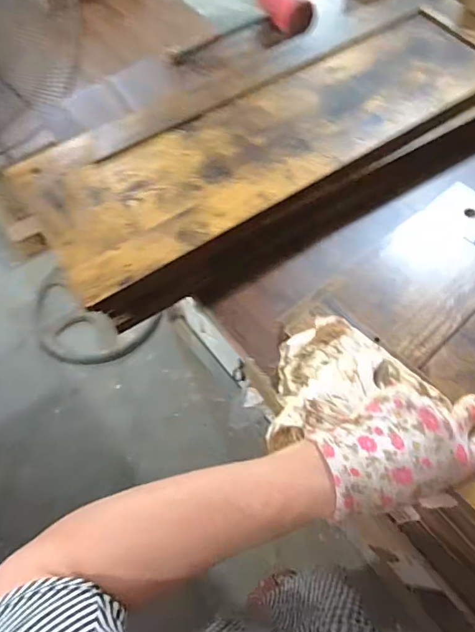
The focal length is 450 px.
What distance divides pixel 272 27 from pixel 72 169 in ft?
1.833

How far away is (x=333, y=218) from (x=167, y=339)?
35.18 inches

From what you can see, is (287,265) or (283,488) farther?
(287,265)

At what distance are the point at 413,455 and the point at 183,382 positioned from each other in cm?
118.7

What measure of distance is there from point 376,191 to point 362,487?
55.7 cm

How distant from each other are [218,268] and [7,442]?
1065 mm

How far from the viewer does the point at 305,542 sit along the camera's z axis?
1226mm

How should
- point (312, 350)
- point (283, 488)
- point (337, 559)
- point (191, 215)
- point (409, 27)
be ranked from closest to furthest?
point (283, 488), point (312, 350), point (191, 215), point (409, 27), point (337, 559)

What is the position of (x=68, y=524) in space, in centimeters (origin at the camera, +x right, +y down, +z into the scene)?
(-11.7, 14.5, 31.5)

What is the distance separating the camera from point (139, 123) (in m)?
0.703

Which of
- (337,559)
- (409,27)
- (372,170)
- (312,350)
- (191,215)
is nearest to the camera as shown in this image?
(312,350)

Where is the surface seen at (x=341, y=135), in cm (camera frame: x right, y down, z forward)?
(15.6, -26.9, 66.8)

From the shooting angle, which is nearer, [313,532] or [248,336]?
[248,336]

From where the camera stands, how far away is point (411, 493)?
29.8 centimetres

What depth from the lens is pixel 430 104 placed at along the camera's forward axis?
2.235ft

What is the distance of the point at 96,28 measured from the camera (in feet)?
5.720

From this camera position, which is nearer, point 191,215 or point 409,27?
point 191,215

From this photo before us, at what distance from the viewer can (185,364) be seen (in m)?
1.455

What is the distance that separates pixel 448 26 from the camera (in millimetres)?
763

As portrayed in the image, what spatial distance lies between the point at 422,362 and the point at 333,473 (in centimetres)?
16.4

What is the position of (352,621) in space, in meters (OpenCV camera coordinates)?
(0.130, 0.342, 0.489)

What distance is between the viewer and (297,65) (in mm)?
743

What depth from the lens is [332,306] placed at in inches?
17.48
